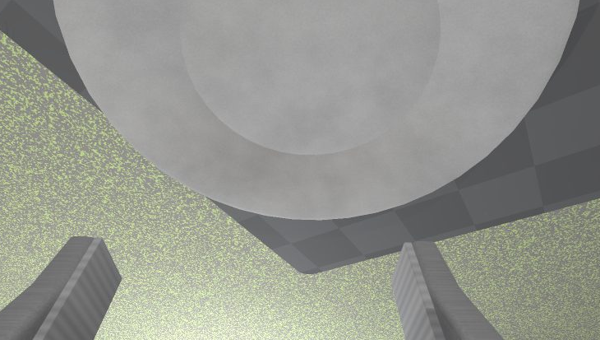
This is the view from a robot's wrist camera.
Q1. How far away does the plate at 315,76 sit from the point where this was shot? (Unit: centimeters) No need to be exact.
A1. Around 20 cm

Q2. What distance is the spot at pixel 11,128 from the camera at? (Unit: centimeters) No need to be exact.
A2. Around 24 cm

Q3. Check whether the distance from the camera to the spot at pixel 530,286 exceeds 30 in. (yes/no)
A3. No

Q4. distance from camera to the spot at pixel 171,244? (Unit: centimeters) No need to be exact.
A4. Around 34 cm

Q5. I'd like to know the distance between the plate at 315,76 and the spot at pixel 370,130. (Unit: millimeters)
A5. Around 55 mm

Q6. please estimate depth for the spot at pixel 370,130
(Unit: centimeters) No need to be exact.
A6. Around 22 cm

